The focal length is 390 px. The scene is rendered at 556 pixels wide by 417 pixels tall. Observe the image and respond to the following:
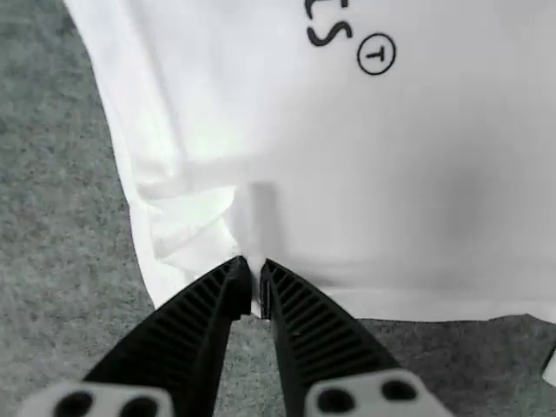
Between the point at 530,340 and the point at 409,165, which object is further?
the point at 530,340

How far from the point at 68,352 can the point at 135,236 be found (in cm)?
8.1

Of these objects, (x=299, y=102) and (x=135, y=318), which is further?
(x=135, y=318)

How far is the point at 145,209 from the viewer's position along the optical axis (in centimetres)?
14.7

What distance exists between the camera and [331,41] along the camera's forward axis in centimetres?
12.4

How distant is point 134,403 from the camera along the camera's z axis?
0.072 meters

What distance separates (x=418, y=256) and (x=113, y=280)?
0.417 feet

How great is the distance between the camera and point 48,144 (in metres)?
0.145

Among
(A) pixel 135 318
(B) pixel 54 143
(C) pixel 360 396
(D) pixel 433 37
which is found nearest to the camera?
(C) pixel 360 396

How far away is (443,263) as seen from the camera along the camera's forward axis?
155 millimetres

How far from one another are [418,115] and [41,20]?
126 mm

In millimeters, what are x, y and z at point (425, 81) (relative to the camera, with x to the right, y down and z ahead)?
(51, -40, 129)

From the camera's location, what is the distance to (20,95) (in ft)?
0.448

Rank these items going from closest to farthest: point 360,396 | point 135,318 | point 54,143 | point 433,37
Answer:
point 360,396 < point 433,37 < point 54,143 < point 135,318

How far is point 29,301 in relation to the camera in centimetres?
17.8

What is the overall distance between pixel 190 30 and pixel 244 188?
54 millimetres

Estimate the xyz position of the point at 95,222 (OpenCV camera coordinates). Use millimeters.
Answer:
(-69, 7, 160)

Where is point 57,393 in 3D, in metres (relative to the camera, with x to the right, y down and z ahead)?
(-0.039, 0.035, 0.073)

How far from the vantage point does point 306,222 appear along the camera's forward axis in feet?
0.488

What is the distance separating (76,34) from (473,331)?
0.201 metres

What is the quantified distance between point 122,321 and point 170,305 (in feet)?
0.307

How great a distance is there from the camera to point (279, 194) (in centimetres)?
14.4

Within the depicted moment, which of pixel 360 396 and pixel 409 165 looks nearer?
pixel 360 396
